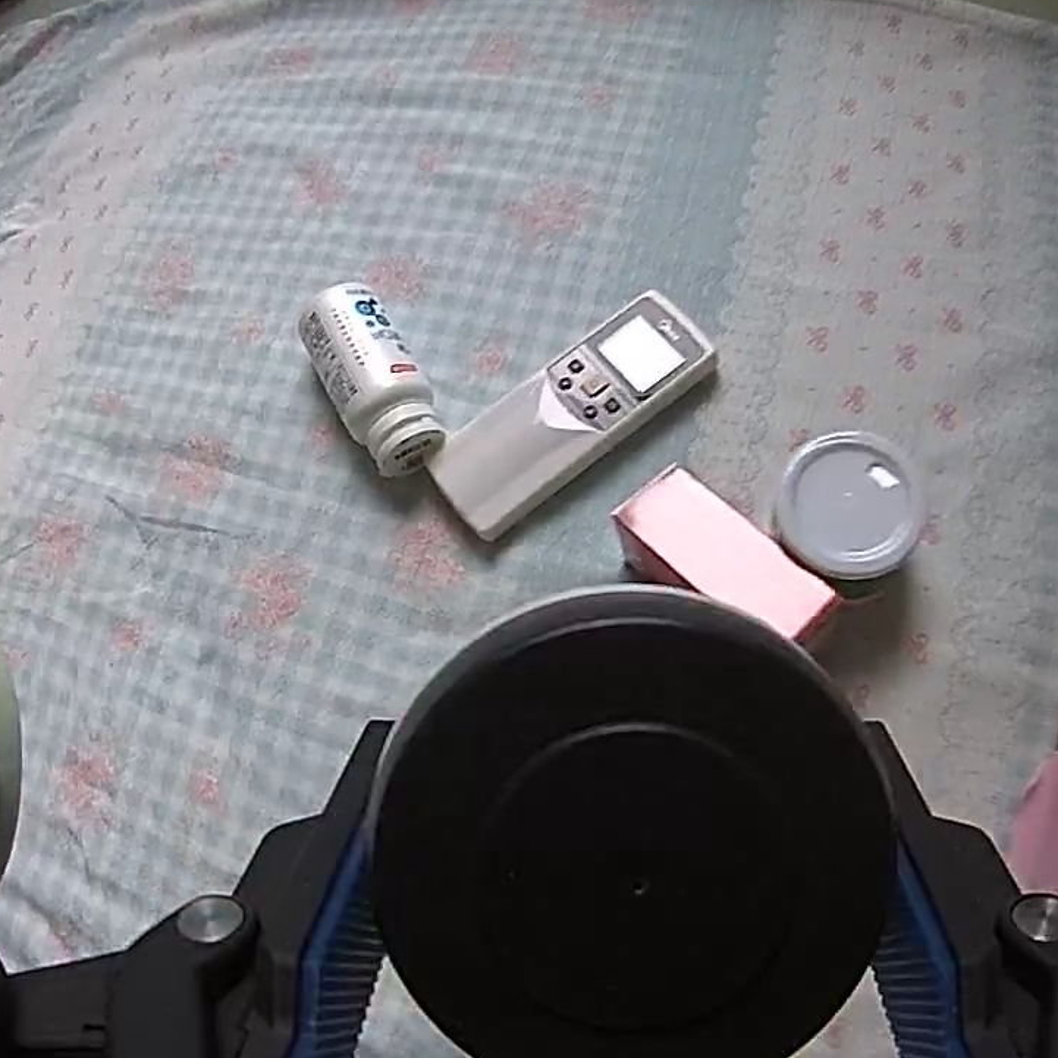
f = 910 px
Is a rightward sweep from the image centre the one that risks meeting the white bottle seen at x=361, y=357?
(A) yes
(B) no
B
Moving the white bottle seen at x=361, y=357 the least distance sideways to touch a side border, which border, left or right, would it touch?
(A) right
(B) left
B
